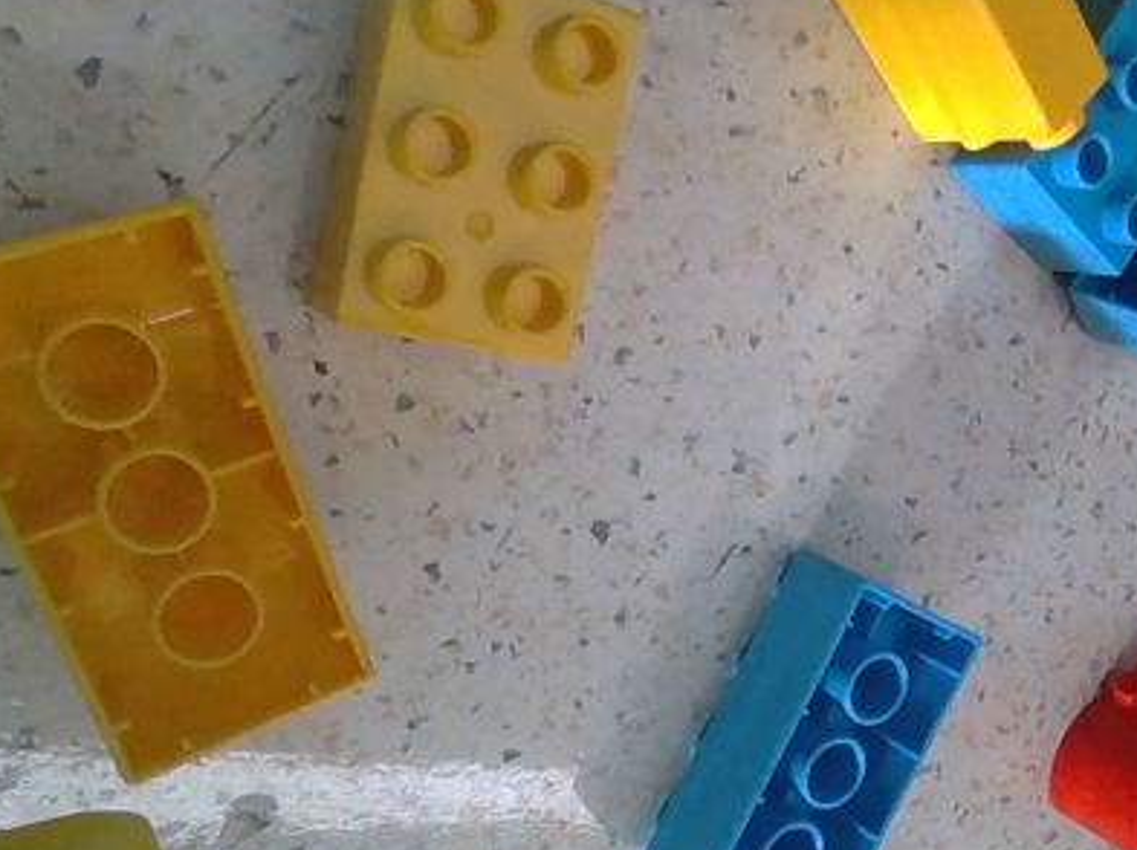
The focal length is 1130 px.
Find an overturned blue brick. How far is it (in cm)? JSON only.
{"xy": [811, 750], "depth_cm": 18.8}
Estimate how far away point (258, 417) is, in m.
0.137
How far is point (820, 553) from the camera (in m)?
0.207
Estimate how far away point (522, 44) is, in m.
0.141
